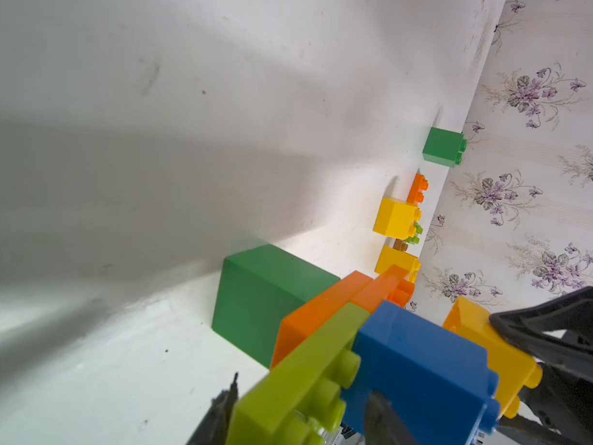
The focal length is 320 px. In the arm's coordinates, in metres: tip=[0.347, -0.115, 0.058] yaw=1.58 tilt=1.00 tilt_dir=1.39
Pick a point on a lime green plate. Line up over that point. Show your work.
Lime green plate: at (298, 404)
Spot straight below the gripper: (183, 321)
Offset right in the image ≈ -0.012 m (measured in the arm's xy plane; from this camera angle, the point appears right of the landing spot)
Offset up in the image ≈ 0.027 m (measured in the arm's xy plane; from this camera angle, the point appears below the landing spot)
Image right, in the arm's axes = (cos(yaw), sin(yaw)) = (cos(1.58), sin(1.58)) = (-0.009, 1.000)
Image up, in the arm's axes = (-sin(yaw), cos(yaw)) = (-1.000, -0.009)
Move = offset right × image right + offset up × image up = -0.012 × (-0.009, 1.000) + 0.027 × (-1.000, -0.009) = (-0.027, -0.012) m
New position = tip + move = (0.347, -0.115) + (-0.027, -0.012) = (0.320, -0.127) m
Distance to move = √((-0.027)² + (-0.012)²) = 0.030 m
Lined up before the move (within 0.02 m)? 0.030 ≥ 0.02, so no
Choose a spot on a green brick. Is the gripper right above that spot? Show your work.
Green brick: at (262, 300)
Spot straight below the gripper: (183, 321)
Offset right in the image ≈ 0.022 m
Offset up in the image ≈ 0.002 m
Image right, in the arm's axes = (cos(yaw), sin(yaw)) = (cos(1.58), sin(1.58)) = (-0.009, 1.000)
Image up, in the arm's axes = (-sin(yaw), cos(yaw)) = (-1.000, -0.009)
Move = offset right × image right + offset up × image up = 0.022 × (-0.009, 1.000) + 0.002 × (-1.000, -0.009) = (-0.002, 0.022) m
New position = tip + move = (0.347, -0.115) + (-0.002, 0.022) = (0.345, -0.093) m
Distance to move = √((-0.002)² + 0.022²) = 0.022 m
Lined up (within 0.02 m)? 0.022 ≥ 0.02, so no
